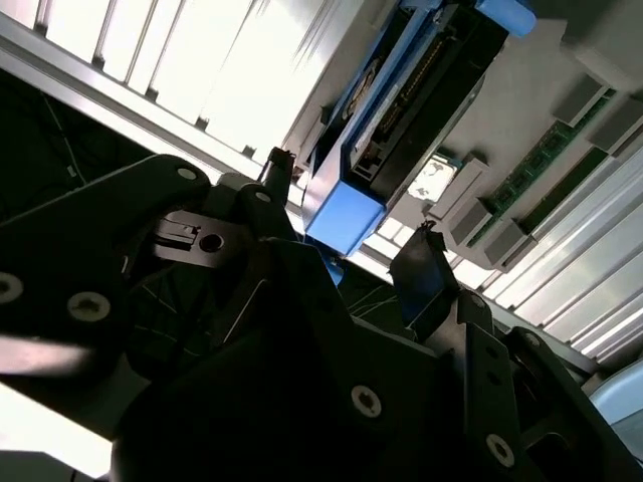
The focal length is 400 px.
The disk at pixel (402, 100) has a depth from the camera of 0.14 m.
The surface at (598, 91) is at a depth of 0.24 m.
The tray at pixel (532, 80) is at a depth of 0.26 m.
The camera's distance to the surface at (125, 144) comes out to 1.14 m.
Measured point to point, the disk at pixel (402, 100) and the tray at pixel (532, 80) are 0.18 m apart.
The surface at (219, 114) appears at a camera distance of 0.29 m.
From the viewpoint, the surface at (380, 308) is farther than the surface at (524, 335) by approximately 1.32 m.
